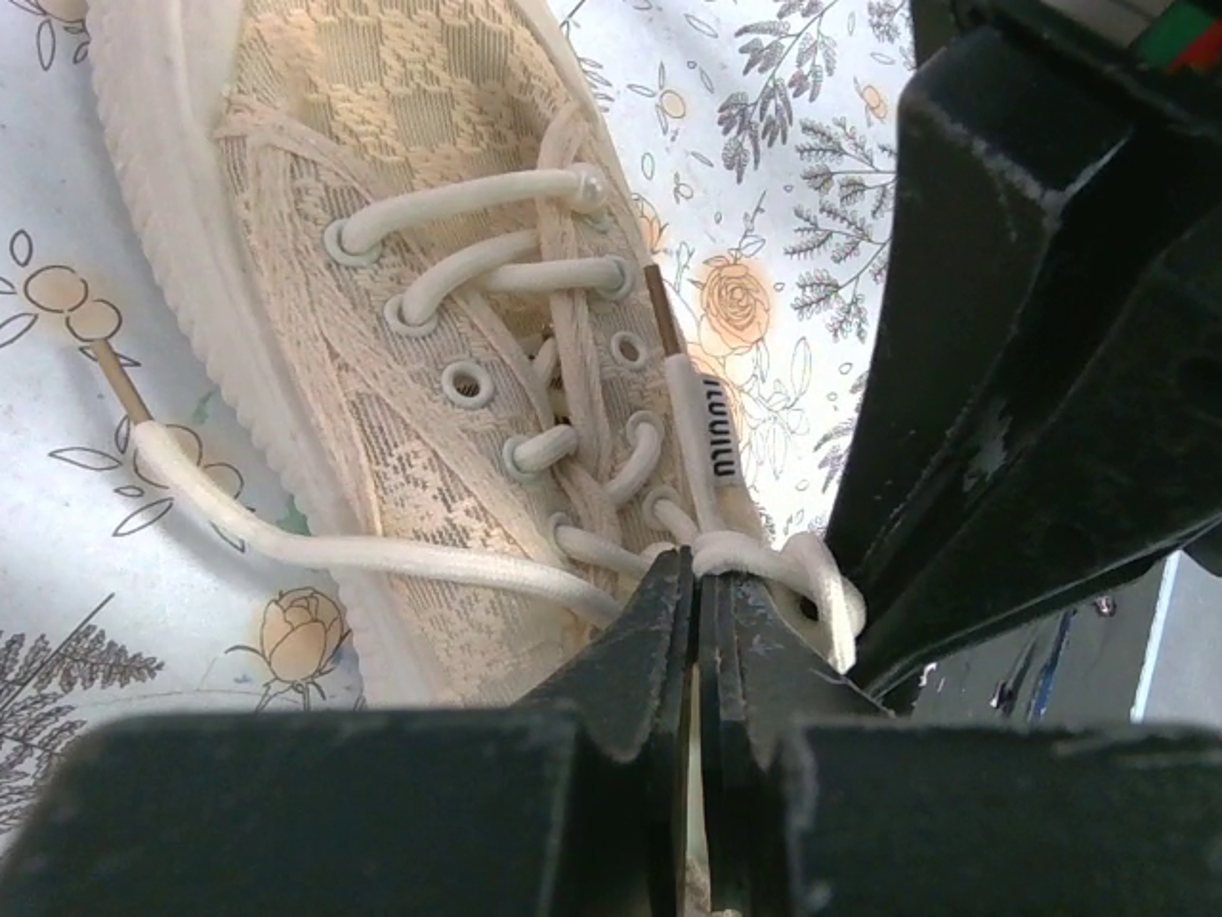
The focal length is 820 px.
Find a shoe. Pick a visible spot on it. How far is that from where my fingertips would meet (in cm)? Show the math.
Where the fingertips would meet: at (707, 571), depth ≈ 14.9 cm
Shoe: at (415, 266), depth ≈ 14.3 cm
Ahead = object depth − fingertip depth = 14.3 − 14.9 = -0.6 cm
Right of the fingertips ≈ -5.1 cm
Down from the fingertips ≈ -5.4 cm
Total distance = √(ahead² + right² + down²) = √((-0.6)² + (-5.1)² + (-5.4)²) = 7.5 cm
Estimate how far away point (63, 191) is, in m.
0.159
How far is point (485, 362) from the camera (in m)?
0.144
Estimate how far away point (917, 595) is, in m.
0.120
